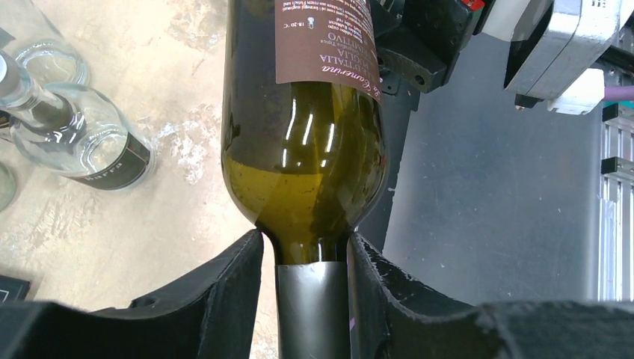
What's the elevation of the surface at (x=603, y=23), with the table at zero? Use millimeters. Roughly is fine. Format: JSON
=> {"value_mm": 393}
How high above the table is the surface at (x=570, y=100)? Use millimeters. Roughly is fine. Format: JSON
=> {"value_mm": 358}
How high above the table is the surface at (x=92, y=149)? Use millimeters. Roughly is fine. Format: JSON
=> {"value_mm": 137}
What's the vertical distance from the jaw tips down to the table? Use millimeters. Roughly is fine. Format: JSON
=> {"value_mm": 326}
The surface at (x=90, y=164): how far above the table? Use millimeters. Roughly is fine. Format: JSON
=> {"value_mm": 126}
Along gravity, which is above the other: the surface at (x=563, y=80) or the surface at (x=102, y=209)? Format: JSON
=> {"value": "surface at (x=563, y=80)"}
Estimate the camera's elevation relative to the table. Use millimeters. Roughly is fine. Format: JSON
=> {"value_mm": 474}
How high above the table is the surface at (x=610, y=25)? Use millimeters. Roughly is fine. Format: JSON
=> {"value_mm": 394}
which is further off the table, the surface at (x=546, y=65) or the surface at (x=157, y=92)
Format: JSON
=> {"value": "surface at (x=546, y=65)"}
